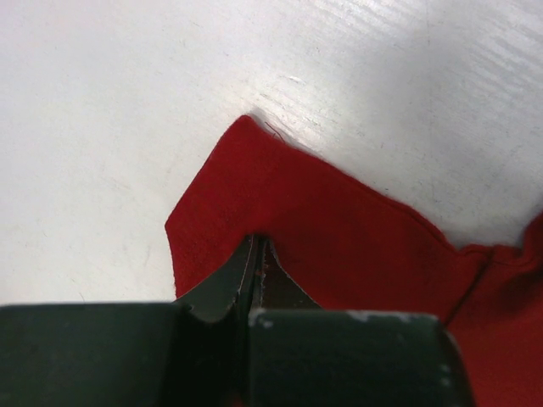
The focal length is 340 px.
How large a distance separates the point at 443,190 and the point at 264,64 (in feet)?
0.249

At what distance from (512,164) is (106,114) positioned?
0.163 m

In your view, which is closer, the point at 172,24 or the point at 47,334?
the point at 47,334

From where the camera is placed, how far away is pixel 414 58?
10.0 centimetres

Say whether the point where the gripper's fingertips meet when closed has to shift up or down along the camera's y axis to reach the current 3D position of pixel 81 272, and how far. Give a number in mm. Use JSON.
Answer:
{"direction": "down", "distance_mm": 25}

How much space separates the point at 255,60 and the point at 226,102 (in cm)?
2.0

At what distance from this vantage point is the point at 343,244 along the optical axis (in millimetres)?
131

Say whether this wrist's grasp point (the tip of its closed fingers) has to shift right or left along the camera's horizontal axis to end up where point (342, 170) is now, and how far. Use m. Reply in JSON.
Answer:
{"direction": "right", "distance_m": 0.032}

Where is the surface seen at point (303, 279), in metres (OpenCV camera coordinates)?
(0.014, 0.031, 0.143)

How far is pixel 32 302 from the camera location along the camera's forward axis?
0.259m

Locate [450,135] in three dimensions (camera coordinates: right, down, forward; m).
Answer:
(0.057, -0.023, 0.105)

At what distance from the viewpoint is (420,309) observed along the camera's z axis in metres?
0.127

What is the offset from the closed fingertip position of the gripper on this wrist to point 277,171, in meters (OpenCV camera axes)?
(0.008, -0.031, -0.020)

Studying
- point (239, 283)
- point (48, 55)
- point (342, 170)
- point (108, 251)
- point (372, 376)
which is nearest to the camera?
point (372, 376)

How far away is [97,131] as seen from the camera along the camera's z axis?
161 mm

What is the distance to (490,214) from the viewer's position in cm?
10.9

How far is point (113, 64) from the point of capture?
0.142 meters

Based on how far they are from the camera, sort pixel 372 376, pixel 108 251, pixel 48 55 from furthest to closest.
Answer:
pixel 108 251 > pixel 48 55 > pixel 372 376

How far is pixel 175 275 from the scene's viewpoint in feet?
0.555

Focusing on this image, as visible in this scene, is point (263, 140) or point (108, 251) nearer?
point (263, 140)

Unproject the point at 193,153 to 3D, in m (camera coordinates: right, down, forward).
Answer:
(-0.033, -0.023, 0.145)

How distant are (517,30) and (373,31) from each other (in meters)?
0.038

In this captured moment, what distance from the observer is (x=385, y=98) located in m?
0.108

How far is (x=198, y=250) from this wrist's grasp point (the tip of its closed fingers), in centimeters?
2.9

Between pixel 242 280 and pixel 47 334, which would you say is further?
pixel 242 280

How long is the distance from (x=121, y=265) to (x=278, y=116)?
0.135m

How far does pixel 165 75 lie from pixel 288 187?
0.068 m
